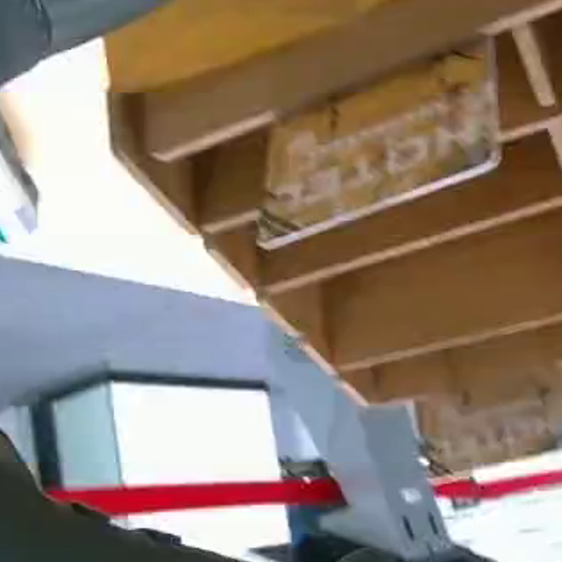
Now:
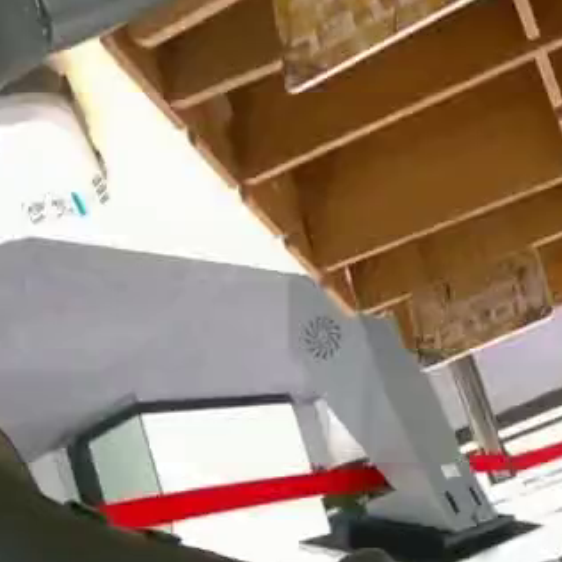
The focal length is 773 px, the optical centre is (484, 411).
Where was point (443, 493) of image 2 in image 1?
[400, 517]
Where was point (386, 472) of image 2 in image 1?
[346, 488]
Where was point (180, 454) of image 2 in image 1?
[145, 429]
